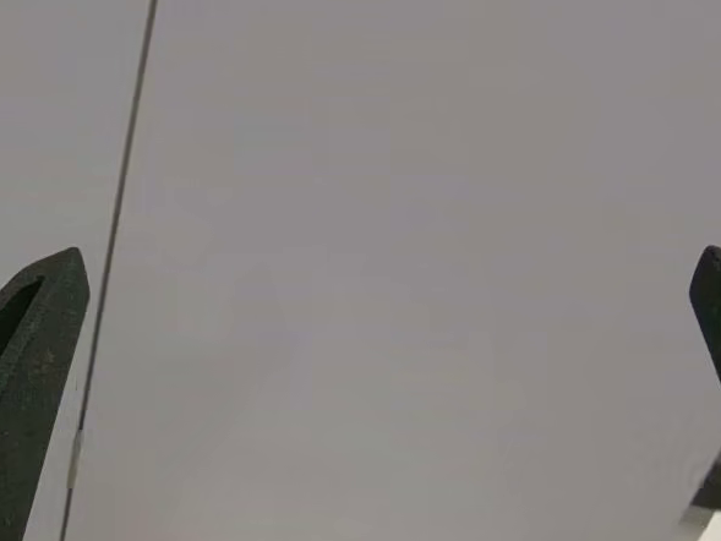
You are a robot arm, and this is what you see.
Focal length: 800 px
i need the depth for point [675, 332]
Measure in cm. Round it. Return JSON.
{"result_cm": 49}
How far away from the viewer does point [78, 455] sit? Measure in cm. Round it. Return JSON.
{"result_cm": 52}
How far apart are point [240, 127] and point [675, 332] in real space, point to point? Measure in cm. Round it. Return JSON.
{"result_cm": 29}
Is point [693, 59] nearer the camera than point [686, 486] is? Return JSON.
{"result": true}
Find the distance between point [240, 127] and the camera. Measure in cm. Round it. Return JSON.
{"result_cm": 43}
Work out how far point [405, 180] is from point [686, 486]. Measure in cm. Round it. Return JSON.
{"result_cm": 29}
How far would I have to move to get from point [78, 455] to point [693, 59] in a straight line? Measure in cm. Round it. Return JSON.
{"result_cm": 44}
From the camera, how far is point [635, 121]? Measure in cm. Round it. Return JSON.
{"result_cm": 44}
